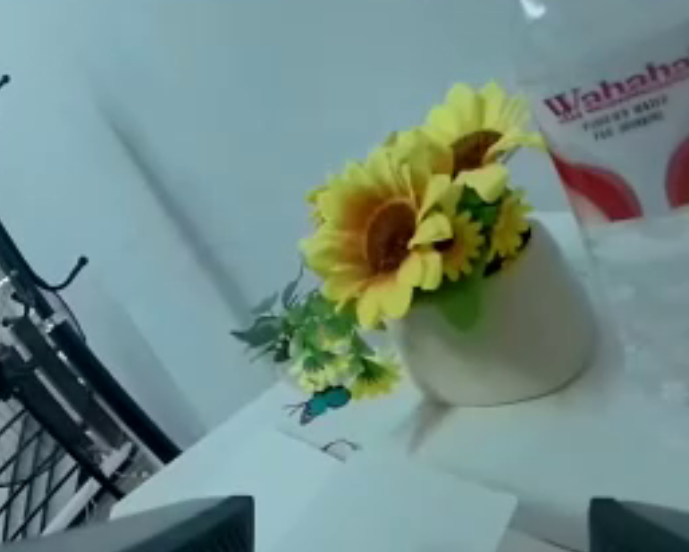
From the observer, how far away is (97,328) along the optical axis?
1.547 metres

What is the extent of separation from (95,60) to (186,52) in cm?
32.4

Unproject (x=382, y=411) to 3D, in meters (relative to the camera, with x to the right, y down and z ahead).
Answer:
(0.026, 0.098, 0.282)

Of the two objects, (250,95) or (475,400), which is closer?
(475,400)

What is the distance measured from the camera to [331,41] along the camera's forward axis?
1.935ft

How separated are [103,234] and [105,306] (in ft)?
1.192

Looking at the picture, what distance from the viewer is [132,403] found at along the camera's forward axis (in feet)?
2.645

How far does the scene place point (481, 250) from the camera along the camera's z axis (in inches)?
7.18

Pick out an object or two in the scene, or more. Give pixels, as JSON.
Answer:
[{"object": "water bottle", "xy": [639, 143]}]

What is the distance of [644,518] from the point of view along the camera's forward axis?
5.7 cm

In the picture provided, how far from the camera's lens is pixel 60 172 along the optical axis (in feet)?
3.760

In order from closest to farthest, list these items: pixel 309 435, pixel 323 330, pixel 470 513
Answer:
pixel 470 513 < pixel 323 330 < pixel 309 435

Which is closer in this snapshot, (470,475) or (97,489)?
(470,475)

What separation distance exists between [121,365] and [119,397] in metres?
0.956

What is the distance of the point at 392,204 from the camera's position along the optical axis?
19.3 centimetres

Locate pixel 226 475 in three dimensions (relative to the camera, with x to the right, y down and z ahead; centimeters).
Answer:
(-10.6, 17.1, 32.6)

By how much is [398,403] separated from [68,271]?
1.603 meters

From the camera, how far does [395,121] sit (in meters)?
0.603
